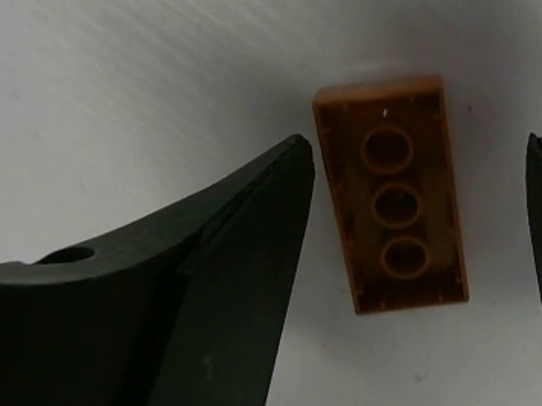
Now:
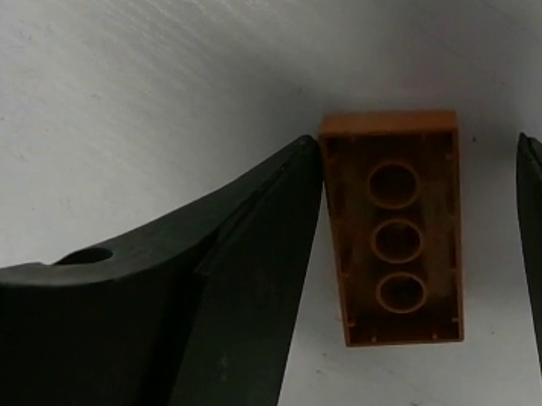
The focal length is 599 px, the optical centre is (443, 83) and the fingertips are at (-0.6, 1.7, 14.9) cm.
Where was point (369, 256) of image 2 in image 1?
[370, 222]
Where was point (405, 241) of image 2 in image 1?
[404, 205]
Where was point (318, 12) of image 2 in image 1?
out of view
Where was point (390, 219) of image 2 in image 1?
[387, 184]
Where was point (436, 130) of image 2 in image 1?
[423, 91]
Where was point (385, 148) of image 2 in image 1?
[376, 113]
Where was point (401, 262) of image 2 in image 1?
[402, 226]
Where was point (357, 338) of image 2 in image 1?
[365, 305]
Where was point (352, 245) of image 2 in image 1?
[354, 212]
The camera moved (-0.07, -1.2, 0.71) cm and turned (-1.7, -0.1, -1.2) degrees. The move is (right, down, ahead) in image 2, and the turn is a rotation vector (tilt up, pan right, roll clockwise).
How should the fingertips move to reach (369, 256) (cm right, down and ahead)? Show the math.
Same point in image 1: (370, 222)
Lens distortion: small
Corrected for the turn = (370, 222) rotated by (1.7, 0.1, 1.2) degrees = (369, 202)
Disparity in y = 202 - 256 = -54 px
Pixels from centre = 202 - 83 = 119 px
Depth = (focal length * move down - pixels from centre * move ahead) / disparity = (599 * (-1.2) - 119 * 0.71) / (-54) = (-718.8 - 84.49) / (-54) = -803.29 / (-54) = 14.9 cm
Right of the camera = (x - centre x) * depth / focal length = (369 - 443) * 14.9 / 599 = -1.8 cm
Down from the camera = (y - centre y) * depth / focal length = (256 - 83) * 14.9 / 599 = 4.3 cm
From the fingertips = (right, down, depth) - fingertips = (-1.8, 4.3, 14.9) - (-0.6, 1.7, 14.9) = (-1.2, 2.6, 0.0) cm
Between the fingers? maybe
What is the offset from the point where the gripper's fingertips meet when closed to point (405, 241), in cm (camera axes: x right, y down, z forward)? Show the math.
Same point in image 1: (404, 205)
Lens distortion: small
Corrected for the turn = (404, 205) rotated by (1.7, 0.1, 1.2) degrees = (403, 186)
Disparity in y = 186 - 241 = -55 px
Pixels from centre = 186 - 83 = 103 px
Depth = (focal length * move down - pixels from centre * move ahead) / disparity = (599 * (-1.2) - 103 * 0.71) / (-55) = (-718.8 - 73.13) / (-55) = -791.93 / (-55) = 14.4 cm
Right of the camera = (x - centre x) * depth / focal length = (405 - 443) * 14.4 / 599 = -0.9 cm
Down from the camera = (y - centre y) * depth / focal length = (241 - 83) * 14.4 / 599 = 3.8 cm
From the fingertips = (right, down, depth) - fingertips = (-0.9, 3.8, 14.4) - (-0.6, 1.7, 14.9) = (-0.3, 2.1, -0.5) cm
Between the fingers? yes
